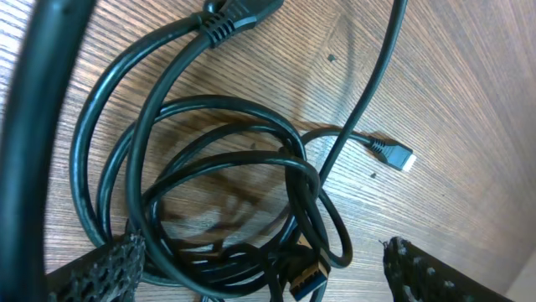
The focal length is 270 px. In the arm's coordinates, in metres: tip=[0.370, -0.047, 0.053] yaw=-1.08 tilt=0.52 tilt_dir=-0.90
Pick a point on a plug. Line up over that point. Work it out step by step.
Plug: at (394, 153)
Spot straight below the gripper: (206, 174)
Gap right in the picture ≈ 0.156 m
Gap up in the picture ≈ -0.015 m (as if seen from straight overhead; perspective puts the point's pixel above the landing spot)
Picture right, in the arm's axes = (cos(yaw), sin(yaw)) = (cos(-1.08), sin(-1.08)) = (0.471, -0.882)
Picture up, in the arm's axes = (-sin(yaw), cos(yaw)) = (0.882, 0.471)
Move = gap right · picture right + gap up · picture up = 0.156 · (0.471, -0.882) + (-0.015) · (0.882, 0.471) = (0.060, -0.145) m
Target = tip + move = (0.370, -0.047) + (0.060, -0.145) = (0.430, -0.192) m
Distance to move = √(0.060² + (-0.145)²) = 0.157 m
Lined up before the move (within 0.02 m)? 0.157 ≥ 0.02, so no
